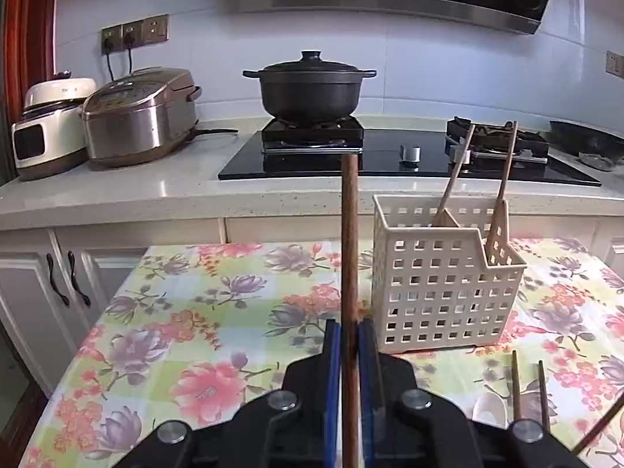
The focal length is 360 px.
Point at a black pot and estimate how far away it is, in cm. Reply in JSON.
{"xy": [310, 89], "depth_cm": 67.0}
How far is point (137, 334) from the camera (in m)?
0.369
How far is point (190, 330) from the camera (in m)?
0.387
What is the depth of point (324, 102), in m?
0.694
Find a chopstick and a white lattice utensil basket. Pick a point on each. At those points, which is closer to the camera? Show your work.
Chopstick: pixel (459, 163), depth ~ 36.5 cm
White lattice utensil basket: pixel (436, 291), depth ~ 32.8 cm
Depths: 32.8 < 36.5
Closer to the camera: white lattice utensil basket
